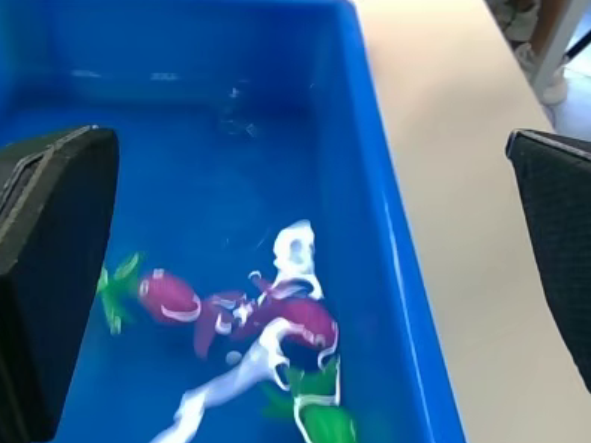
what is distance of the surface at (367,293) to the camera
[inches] 7.4
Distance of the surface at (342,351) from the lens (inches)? 8.2
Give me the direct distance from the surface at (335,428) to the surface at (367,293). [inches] 1.7
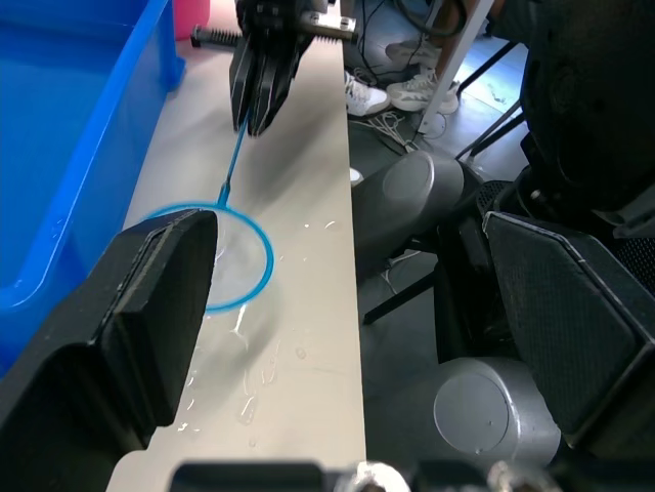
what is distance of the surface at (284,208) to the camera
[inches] 10.8
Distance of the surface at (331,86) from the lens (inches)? 15.1
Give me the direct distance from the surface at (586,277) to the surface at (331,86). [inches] 14.1
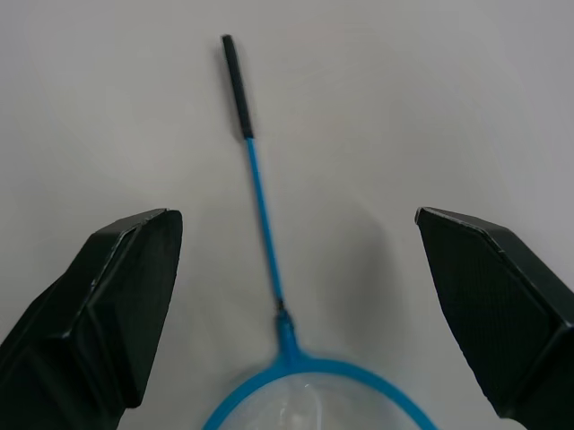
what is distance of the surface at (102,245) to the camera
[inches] 2.6
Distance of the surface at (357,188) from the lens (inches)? 4.4
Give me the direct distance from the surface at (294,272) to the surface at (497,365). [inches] 2.2
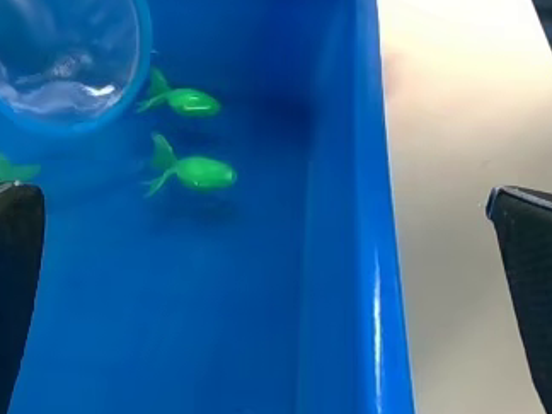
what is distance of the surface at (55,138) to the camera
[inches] 10.7
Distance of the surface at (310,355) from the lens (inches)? 8.0
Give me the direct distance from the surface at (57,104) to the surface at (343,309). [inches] 6.1
